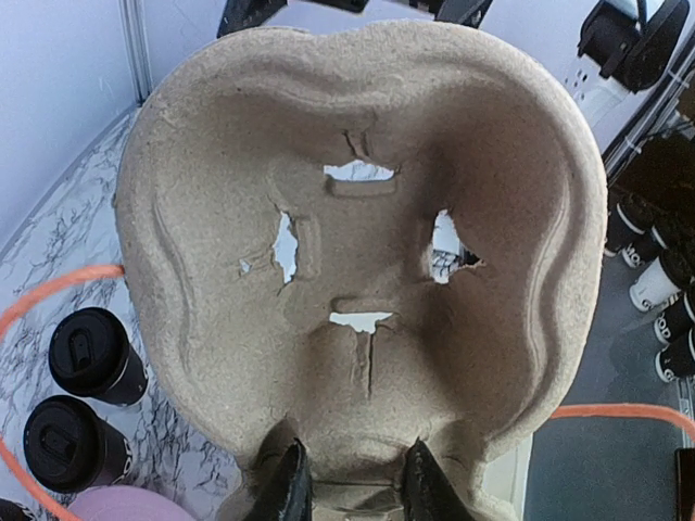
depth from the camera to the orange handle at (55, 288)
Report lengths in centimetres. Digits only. 40.4
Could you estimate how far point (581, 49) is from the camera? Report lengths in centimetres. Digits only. 31.1
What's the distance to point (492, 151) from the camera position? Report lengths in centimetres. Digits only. 7.1
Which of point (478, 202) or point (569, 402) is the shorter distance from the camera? point (478, 202)
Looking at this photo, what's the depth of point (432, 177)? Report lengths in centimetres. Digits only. 9.0
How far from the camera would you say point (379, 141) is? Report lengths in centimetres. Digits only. 7.4
